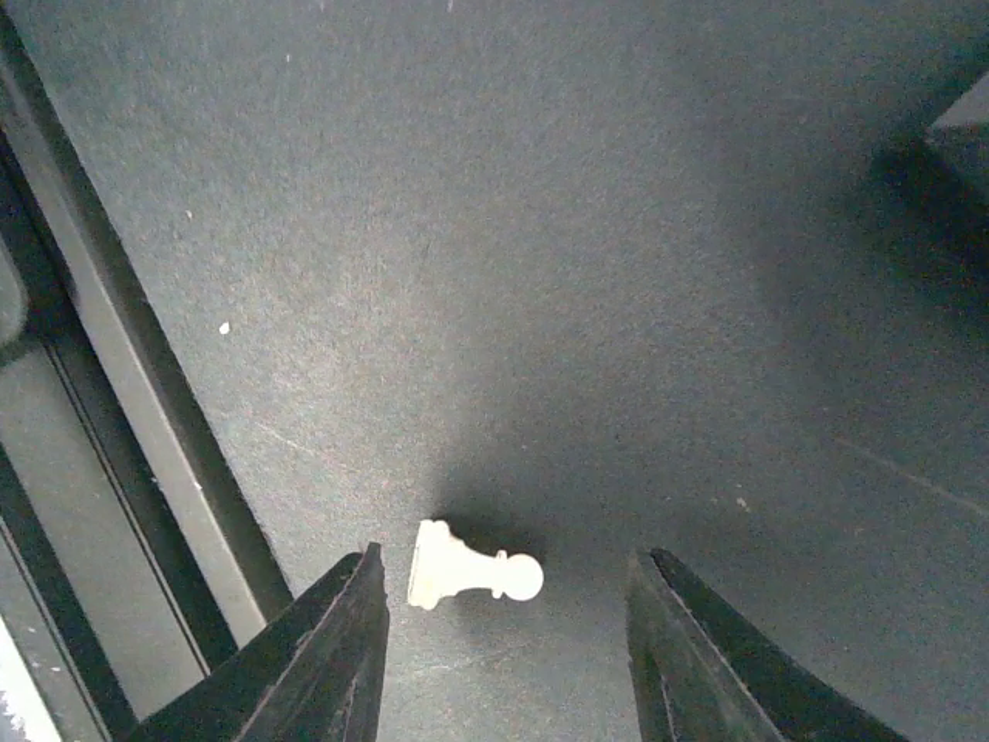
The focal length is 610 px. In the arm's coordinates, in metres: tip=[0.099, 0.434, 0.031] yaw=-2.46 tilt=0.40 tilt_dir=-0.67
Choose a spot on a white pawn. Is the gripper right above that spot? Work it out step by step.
White pawn: pixel (448, 568)
Where the gripper would land: (515, 540)
Error right in the image ≈ -0.013 m
Error up in the image ≈ -0.005 m
Image right, in the arm's axes = (cos(yaw), sin(yaw)) = (cos(-2.46), sin(-2.46)) = (-0.777, -0.630)
Image up, in the arm's axes = (-sin(yaw), cos(yaw)) = (0.630, -0.777)
Move = error right × image right + error up × image up = -0.013 × (-0.777, -0.630) + (-0.005) × (0.630, -0.777) = (0.007, 0.012) m
Goal = tip + move = (0.099, 0.434) + (0.007, 0.012) = (0.106, 0.446) m
Distance to move = √(0.007² + 0.012²) = 0.014 m
Lined up (within 0.02 m)? 0.014 < 0.02, so yes
